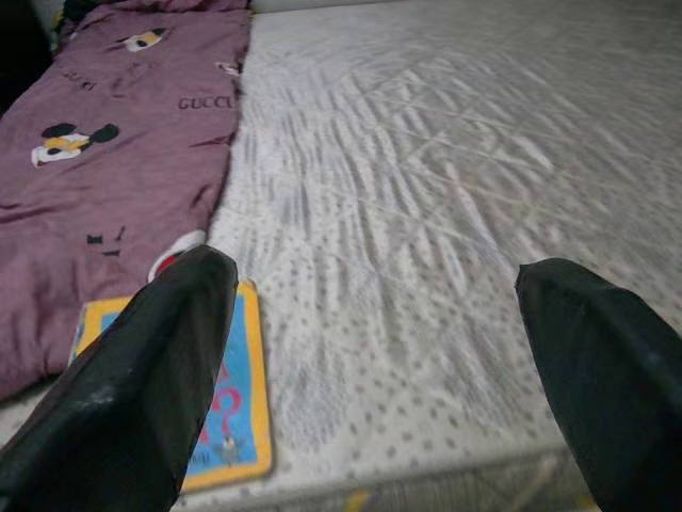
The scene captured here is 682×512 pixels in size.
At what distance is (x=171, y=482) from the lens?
0.070 m

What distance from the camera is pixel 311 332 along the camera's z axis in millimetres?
404

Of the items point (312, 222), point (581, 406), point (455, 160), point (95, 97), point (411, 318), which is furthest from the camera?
point (95, 97)

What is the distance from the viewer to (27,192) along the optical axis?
58.6cm

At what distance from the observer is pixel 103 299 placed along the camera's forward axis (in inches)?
16.25

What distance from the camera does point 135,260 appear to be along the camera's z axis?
46.0 centimetres

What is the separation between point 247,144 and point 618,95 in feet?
2.088

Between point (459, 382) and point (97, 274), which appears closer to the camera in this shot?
point (459, 382)

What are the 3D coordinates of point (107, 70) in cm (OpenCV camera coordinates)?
(-47.6, -36.5, 87.2)

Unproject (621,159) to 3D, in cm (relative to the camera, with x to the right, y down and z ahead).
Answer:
(38.4, -12.7, 59.6)

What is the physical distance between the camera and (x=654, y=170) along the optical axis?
1.883ft

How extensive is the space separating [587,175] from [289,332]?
0.443 meters

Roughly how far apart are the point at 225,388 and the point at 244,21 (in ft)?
3.328

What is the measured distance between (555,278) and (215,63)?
35.66 inches

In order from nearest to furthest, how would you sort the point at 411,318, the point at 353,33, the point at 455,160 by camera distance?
the point at 411,318
the point at 455,160
the point at 353,33

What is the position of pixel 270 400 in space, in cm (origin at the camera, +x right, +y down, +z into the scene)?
(-5.9, 12.2, 35.5)

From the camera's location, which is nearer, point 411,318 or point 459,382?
point 459,382

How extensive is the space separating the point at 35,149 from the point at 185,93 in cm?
25.7

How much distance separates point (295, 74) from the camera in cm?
88.1

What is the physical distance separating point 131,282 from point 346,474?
0.912 ft

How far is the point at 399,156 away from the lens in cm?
62.5

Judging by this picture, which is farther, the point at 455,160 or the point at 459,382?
the point at 455,160

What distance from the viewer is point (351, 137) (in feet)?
2.217
